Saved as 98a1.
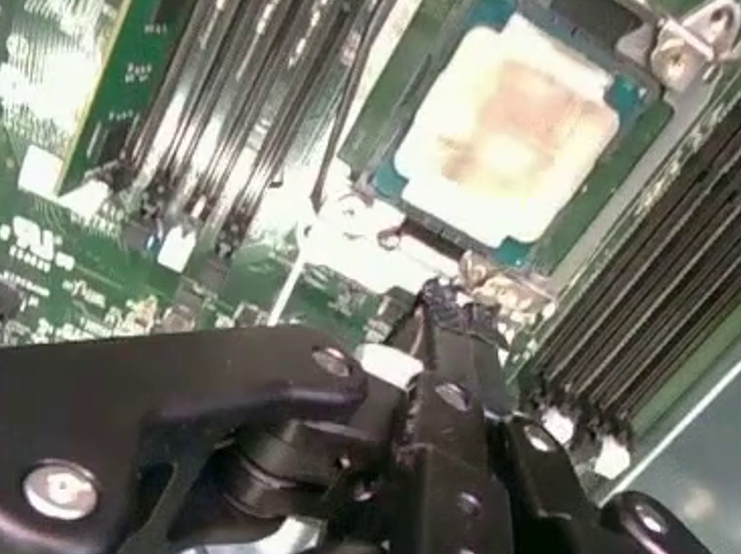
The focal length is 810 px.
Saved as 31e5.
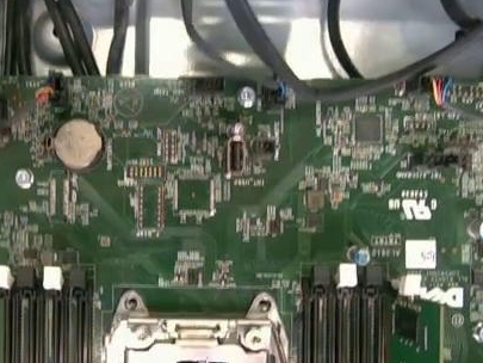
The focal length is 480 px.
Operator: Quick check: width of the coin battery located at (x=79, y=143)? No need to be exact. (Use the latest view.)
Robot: roughly 2 cm
